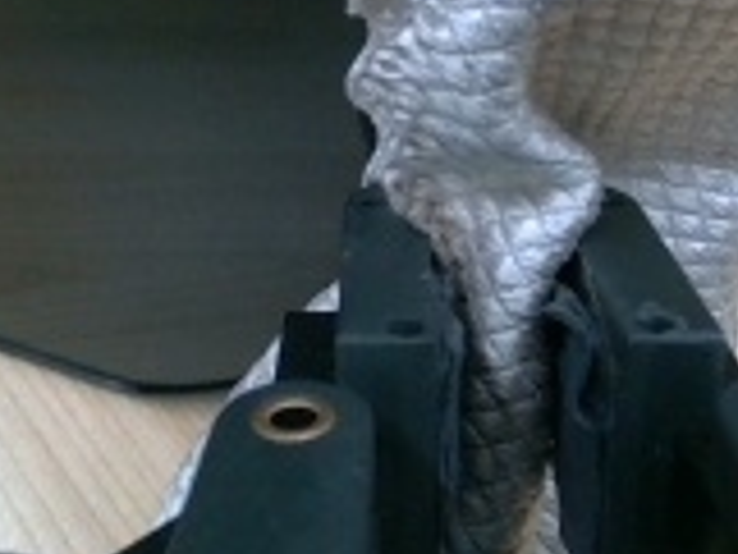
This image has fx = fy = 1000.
1. Quick check: how far is the spot at (483, 217) from the spot at (721, 176), in cm?
3 cm
2. Tell me which of the spot at (135, 249) and the spot at (685, 455) is more distant from the lens.
the spot at (135, 249)
3. I want to know how far the spot at (135, 249) is from the spot at (685, 455). Give it in cm.
11 cm
4. Between the spot at (483, 217) and the spot at (11, 309), which is nearer the lens?
the spot at (483, 217)
5. Measured from the camera, is the spot at (465, 483) farther than the spot at (144, 501)? Return a boolean.
false
6. what is distance of the spot at (721, 176) to the camera
Give it in cm.
10 cm
7. Estimate how far the spot at (11, 309) lies from the spot at (465, 483) in the physical scene. Give it in cm.
12 cm
